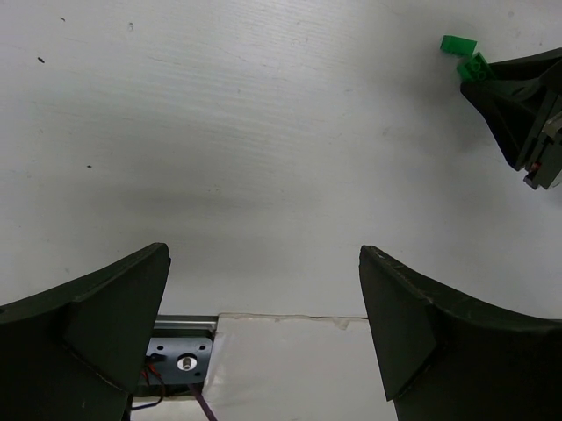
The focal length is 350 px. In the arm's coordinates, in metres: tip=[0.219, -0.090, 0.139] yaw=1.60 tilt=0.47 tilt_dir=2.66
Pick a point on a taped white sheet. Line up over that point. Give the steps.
Taped white sheet: pixel (290, 368)
Spot straight below the gripper: (227, 158)
Error right in the picture ≈ 0.055 m
Error up in the picture ≈ -0.255 m
Picture right, in the arm's axes = (cos(yaw), sin(yaw)) = (cos(1.60), sin(1.60)) = (-0.029, 1.000)
Picture up, in the arm's axes = (-sin(yaw), cos(yaw)) = (-1.000, -0.029)
Move = error right · picture right + error up · picture up = 0.055 · (-0.029, 1.000) + (-0.255) · (-1.000, -0.029) = (0.253, 0.062) m
New position = tip + move = (0.219, -0.090) + (0.253, 0.062) = (0.472, -0.028) m
Length of the move = √(0.253² + 0.062²) = 0.260 m
Lined up before the move (within 0.02 m)? 0.260 ≥ 0.02, so no
